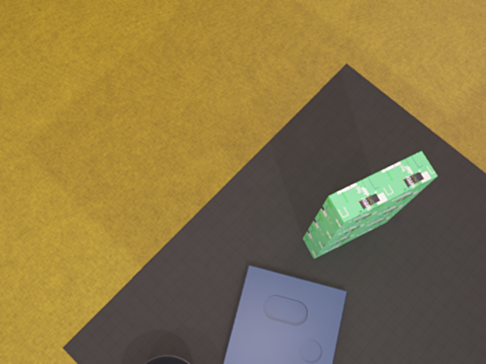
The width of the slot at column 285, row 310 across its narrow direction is 1.6 inches.
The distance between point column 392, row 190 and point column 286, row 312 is 12.0 inches.
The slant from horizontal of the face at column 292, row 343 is 0°.
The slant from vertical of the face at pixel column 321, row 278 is 90°.
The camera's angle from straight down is 19°.
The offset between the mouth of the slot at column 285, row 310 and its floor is 0.2 inches.
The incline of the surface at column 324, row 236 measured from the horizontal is 90°.
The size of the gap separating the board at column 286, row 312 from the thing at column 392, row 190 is 1.7 inches.
